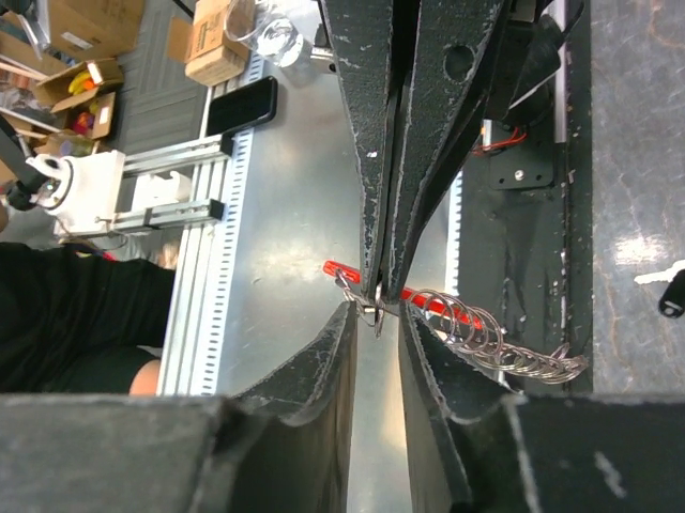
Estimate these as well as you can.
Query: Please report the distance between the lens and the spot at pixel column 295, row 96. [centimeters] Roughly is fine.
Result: 71
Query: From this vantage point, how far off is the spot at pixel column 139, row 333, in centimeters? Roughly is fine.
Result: 103
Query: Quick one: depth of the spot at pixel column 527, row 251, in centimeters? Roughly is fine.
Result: 47
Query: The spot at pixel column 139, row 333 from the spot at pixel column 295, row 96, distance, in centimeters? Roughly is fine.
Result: 64
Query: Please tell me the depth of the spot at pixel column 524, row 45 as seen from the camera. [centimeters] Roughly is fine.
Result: 14
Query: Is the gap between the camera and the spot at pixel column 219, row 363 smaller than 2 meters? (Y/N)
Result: Y
